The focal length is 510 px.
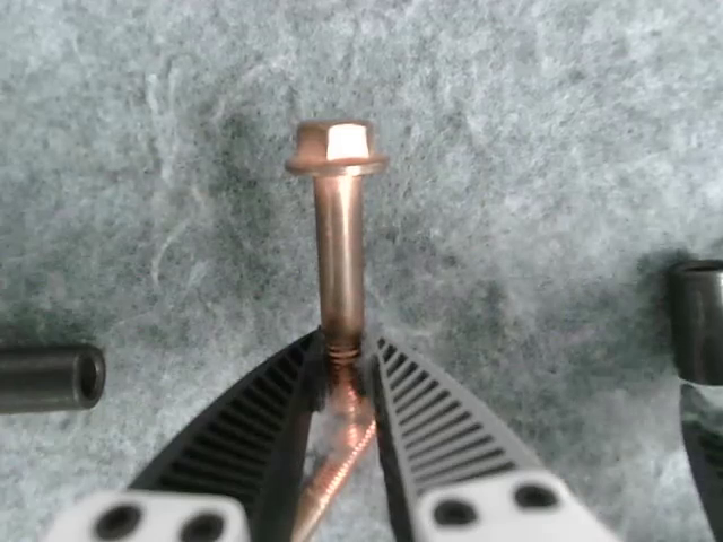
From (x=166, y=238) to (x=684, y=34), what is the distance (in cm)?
15.8

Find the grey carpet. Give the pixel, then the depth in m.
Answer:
(542, 136), 0.146 m

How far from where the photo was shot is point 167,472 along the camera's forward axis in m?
0.08

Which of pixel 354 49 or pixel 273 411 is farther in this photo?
pixel 354 49

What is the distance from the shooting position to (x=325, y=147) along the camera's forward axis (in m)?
0.10

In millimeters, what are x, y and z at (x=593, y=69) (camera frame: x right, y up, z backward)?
(65, 57, -145)

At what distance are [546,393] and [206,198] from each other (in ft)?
0.38

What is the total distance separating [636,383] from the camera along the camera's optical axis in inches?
6.12

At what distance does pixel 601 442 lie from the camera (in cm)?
15.7

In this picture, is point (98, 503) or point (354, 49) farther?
point (354, 49)

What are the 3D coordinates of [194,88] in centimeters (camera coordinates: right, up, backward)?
(-4.6, 5.0, -14.0)

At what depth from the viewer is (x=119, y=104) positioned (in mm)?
140

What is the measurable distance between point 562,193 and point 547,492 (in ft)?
0.32

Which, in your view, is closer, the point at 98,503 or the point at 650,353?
the point at 98,503

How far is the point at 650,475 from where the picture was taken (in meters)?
0.16

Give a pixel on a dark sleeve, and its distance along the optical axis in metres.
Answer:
[51,376], 0.133 metres

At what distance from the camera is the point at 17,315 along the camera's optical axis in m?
0.14

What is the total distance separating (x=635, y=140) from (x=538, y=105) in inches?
1.20

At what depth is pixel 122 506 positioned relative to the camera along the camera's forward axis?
0.07m

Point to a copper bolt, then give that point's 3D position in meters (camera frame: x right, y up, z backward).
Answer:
(340, 242), at (-0.004, 0.006, -0.104)
